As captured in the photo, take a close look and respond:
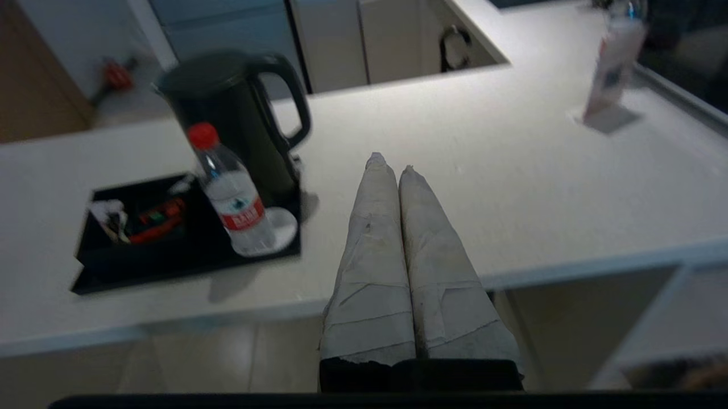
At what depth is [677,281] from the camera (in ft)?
1.851

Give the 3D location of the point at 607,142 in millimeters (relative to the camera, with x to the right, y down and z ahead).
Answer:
(422, -116, 636)

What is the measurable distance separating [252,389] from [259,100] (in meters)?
1.171

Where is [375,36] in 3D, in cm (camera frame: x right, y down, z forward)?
(5.1, -92.9, 196.9)

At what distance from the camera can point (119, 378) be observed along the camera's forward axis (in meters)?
1.393

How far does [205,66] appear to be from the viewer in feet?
1.672

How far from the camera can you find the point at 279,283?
0.529 m

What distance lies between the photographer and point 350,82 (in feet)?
7.004

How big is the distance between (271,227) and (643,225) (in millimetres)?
533

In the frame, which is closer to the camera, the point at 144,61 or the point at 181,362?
the point at 181,362

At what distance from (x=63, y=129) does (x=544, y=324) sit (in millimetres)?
3086

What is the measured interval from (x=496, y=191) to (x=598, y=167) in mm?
176

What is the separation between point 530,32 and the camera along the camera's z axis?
3.300 ft

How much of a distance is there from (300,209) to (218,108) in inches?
8.38

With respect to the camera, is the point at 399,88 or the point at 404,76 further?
the point at 404,76

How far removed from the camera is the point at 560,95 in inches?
30.06

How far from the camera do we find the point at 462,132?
723 mm

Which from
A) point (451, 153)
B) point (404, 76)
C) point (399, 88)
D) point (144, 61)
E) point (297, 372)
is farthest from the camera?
point (144, 61)

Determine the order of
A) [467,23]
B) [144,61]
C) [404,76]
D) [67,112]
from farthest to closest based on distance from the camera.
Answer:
1. [144,61]
2. [67,112]
3. [404,76]
4. [467,23]

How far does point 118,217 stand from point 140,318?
166mm

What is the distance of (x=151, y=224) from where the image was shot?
547 millimetres

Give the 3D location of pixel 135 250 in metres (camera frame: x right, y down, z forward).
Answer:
(-0.337, 0.062, 0.529)
